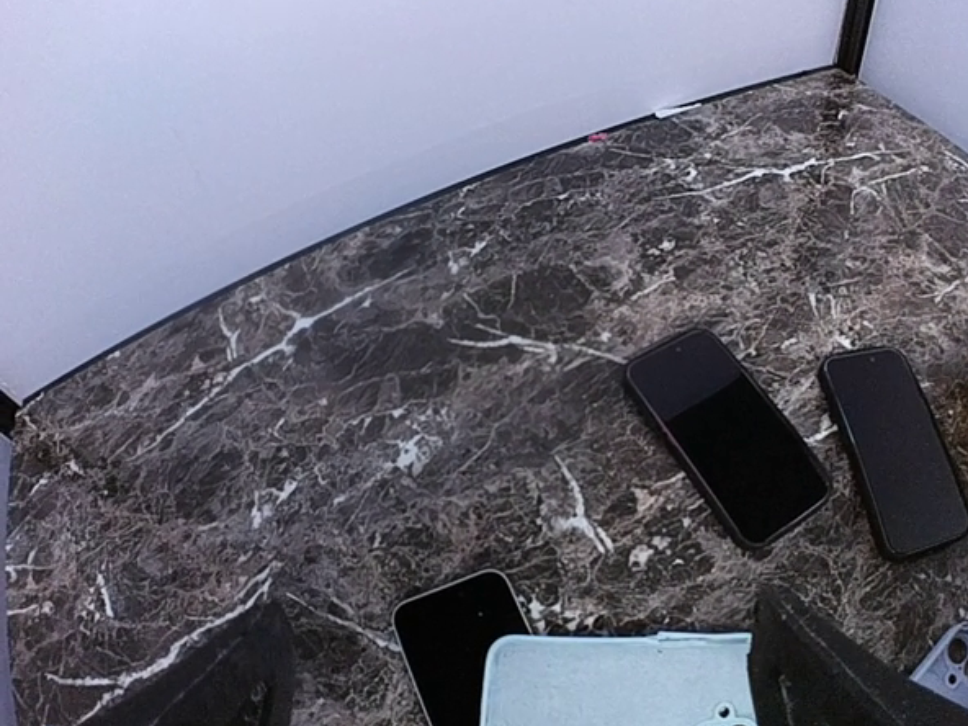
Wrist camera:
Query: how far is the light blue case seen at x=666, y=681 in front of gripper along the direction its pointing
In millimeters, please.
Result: Around 93 mm
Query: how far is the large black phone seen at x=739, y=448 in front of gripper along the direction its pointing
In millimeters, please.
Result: Around 206 mm
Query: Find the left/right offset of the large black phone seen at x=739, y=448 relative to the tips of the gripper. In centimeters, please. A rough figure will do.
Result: 14 cm to the right
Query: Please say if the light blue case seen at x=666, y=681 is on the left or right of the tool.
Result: Right
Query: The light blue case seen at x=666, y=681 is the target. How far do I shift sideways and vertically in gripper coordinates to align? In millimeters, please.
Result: 78 mm to the right, 175 mm down
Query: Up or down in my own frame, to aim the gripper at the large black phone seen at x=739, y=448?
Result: Down
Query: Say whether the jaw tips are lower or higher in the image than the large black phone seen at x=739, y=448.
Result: Lower
